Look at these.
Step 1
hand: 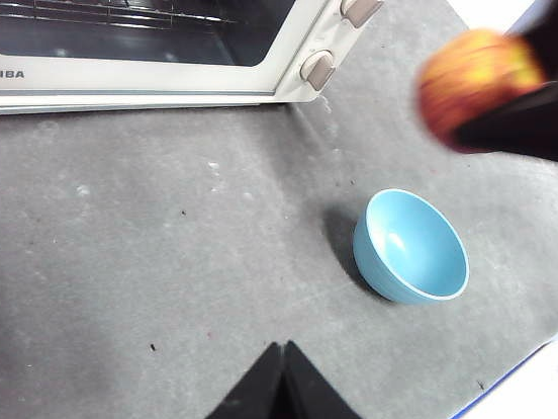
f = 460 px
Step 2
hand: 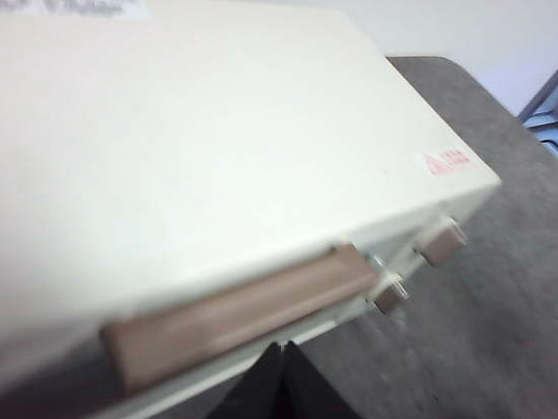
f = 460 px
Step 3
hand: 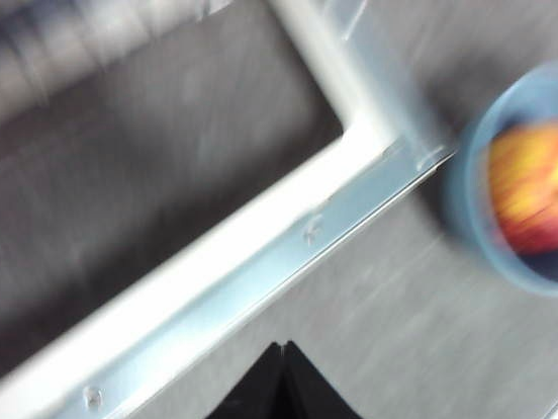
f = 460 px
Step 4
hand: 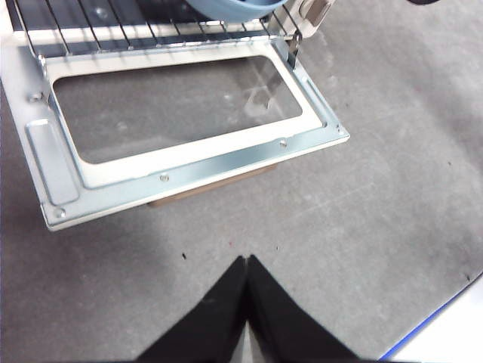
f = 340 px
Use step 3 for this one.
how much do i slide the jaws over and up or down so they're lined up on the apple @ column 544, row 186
13.5 centimeters to the right / 1.4 centimeters up
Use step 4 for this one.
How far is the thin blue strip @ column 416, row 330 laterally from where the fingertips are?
16.4 centimeters to the right
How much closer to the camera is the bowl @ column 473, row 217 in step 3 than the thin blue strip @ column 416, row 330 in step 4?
9.1 centimeters
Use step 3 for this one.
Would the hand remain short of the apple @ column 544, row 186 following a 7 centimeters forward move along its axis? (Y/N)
Y
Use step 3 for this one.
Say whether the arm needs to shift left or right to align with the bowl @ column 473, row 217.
Right
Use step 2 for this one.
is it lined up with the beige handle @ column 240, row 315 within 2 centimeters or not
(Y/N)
N
